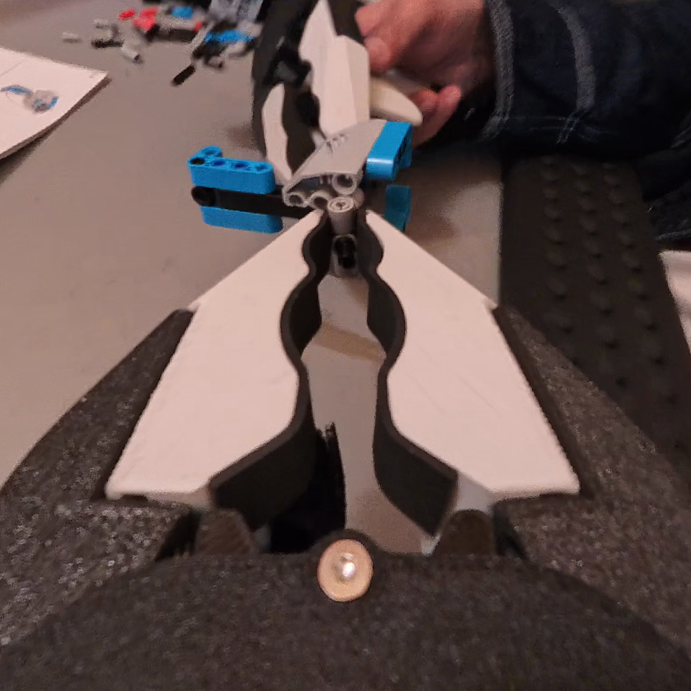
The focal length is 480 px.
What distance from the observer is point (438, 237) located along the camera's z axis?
0.28 metres

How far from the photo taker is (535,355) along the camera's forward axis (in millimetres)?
85

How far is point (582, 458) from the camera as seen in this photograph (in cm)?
7.1

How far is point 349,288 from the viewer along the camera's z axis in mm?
250

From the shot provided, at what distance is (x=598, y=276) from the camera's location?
0.851ft

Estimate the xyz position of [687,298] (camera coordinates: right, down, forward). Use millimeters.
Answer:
(203, -30, 280)

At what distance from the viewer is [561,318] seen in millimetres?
237

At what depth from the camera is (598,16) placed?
283 millimetres

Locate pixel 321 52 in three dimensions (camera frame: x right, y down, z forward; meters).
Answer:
(-0.010, -0.129, 0.189)

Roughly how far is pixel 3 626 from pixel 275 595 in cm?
2.9

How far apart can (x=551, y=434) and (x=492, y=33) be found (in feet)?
0.95

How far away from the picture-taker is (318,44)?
19.4 centimetres

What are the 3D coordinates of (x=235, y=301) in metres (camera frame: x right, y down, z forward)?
(-0.022, -0.010, 0.097)

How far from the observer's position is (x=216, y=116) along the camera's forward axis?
0.31m
